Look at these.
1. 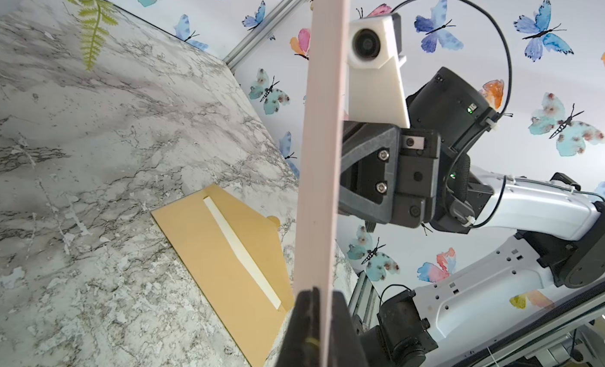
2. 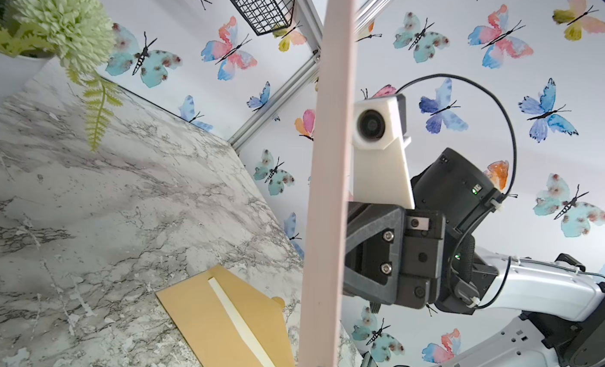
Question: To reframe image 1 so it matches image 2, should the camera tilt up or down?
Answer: Up.

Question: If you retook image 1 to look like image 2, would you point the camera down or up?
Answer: Up.

